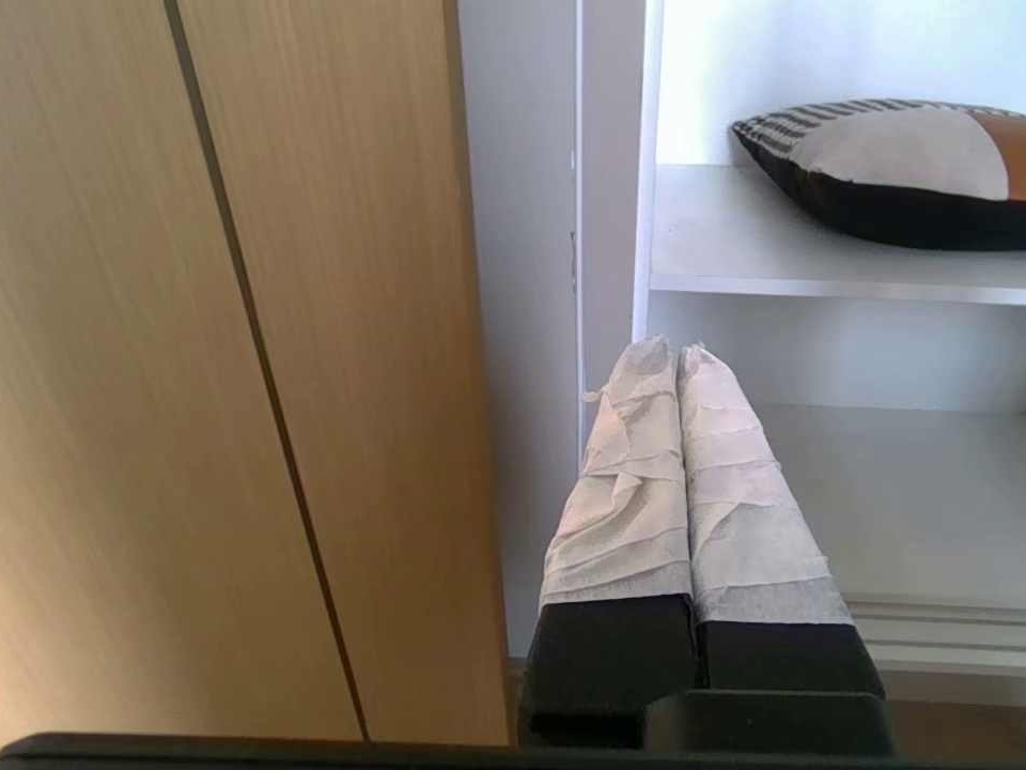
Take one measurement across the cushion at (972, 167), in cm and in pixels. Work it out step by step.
True span ≈ 15.9 cm
Edge pixels: (964, 249), (979, 107)
Span in pixels = √((979 - 964)² + (249 - 107)²) = 143 px
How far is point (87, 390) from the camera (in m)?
0.636
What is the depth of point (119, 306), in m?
0.594
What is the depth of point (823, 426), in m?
1.214
